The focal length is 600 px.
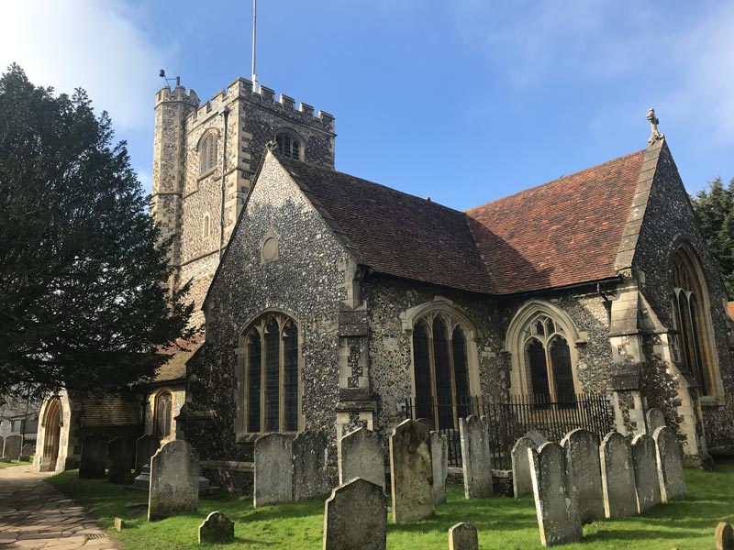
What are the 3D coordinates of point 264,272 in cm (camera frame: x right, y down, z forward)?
(-262, -6, 1534)

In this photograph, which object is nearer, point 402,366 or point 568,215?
point 402,366

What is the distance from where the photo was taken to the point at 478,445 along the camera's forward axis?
10.2 metres

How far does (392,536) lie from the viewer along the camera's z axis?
7773mm

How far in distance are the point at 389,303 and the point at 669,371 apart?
6145 millimetres

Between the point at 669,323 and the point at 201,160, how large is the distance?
24604 mm

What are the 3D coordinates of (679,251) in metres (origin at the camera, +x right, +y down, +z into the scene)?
(8.77, -0.66, 16.80)

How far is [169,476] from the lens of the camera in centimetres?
991

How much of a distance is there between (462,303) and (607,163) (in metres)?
7.49

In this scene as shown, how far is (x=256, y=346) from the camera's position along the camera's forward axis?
1533 cm

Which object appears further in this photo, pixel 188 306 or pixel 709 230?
pixel 709 230

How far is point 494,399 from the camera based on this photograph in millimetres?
15094

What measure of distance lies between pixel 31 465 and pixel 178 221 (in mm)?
13410

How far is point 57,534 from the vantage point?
30.5 feet

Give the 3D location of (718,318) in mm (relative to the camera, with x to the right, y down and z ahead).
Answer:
(10256, 1270, 17438)

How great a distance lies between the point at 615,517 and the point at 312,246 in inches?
338

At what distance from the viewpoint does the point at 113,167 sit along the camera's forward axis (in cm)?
1571

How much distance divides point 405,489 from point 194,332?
1030 centimetres

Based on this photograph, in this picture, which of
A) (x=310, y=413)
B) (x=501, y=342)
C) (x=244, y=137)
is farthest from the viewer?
(x=244, y=137)

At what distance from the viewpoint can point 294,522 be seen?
8984 mm

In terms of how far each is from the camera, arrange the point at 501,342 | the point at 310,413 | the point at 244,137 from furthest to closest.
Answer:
the point at 244,137
the point at 501,342
the point at 310,413

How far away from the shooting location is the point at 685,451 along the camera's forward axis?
495 inches
